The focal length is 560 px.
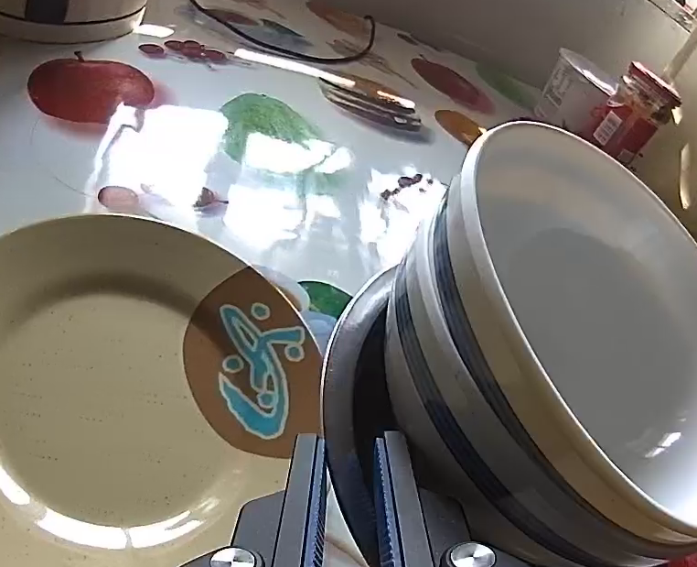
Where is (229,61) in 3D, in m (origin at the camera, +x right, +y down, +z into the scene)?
(-0.091, -0.170, 0.400)

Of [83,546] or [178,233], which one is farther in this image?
[178,233]

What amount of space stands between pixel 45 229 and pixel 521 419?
180 mm

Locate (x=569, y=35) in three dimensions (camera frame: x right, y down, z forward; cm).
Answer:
(30.2, -34.2, 67.6)

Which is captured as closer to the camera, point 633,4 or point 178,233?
point 178,233

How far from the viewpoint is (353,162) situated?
14.63 inches

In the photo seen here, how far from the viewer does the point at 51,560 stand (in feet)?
0.41

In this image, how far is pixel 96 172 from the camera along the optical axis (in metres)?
0.27

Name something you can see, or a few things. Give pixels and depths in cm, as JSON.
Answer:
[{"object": "fruit-print table", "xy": [129, 133], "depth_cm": 29.7}, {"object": "grey plate", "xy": [348, 371], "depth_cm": 12.7}, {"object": "cream plate", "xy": [74, 389], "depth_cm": 16.8}]

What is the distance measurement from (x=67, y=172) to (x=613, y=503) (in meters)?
0.27

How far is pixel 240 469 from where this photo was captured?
0.566 ft

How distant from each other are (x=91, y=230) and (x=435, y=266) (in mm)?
150

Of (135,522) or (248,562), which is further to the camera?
(135,522)

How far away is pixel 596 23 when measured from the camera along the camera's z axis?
665mm

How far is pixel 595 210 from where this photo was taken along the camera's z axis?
155 mm

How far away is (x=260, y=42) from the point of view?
1.444ft

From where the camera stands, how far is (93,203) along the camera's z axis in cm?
25.2

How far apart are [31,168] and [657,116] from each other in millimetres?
531
